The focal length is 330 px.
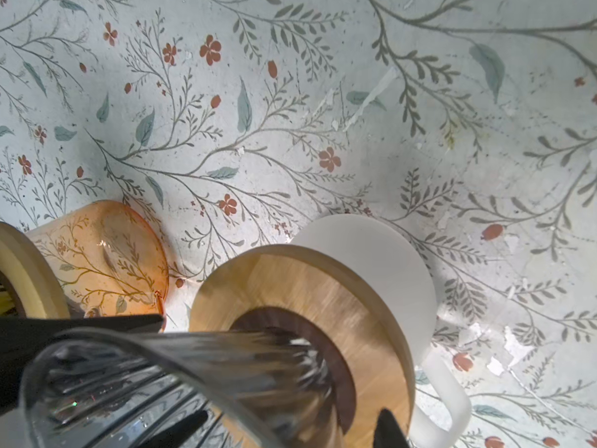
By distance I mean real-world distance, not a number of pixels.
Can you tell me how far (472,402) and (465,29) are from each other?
7.92 inches

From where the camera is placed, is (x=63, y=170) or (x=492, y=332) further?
(x=63, y=170)

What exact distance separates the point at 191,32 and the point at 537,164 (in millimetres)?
224

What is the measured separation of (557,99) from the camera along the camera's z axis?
143mm

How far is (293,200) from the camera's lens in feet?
0.744

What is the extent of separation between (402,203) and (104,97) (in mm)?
250

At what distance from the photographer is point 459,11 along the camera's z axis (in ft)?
0.513

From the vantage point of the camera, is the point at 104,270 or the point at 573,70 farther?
the point at 104,270

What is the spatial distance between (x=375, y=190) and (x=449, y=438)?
0.162 metres

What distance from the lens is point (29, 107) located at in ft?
1.121

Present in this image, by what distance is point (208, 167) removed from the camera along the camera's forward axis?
25.6 centimetres

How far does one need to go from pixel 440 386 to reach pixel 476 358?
0.103 ft

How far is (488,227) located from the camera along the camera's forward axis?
170 mm

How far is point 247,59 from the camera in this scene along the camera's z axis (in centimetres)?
22.0

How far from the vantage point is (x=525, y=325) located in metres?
0.171

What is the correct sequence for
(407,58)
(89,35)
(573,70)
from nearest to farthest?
(573,70) → (407,58) → (89,35)

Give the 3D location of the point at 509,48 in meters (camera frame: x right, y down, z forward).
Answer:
(0.101, -0.078, 0.149)

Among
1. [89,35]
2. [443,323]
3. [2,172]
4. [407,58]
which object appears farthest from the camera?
[2,172]

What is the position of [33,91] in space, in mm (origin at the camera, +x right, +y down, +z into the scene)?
(-231, -109, 332)

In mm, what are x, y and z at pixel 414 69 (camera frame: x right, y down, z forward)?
(62, -76, 172)

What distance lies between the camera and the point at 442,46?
16.3 cm

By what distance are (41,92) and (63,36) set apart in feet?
0.194

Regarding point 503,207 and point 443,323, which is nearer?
point 503,207
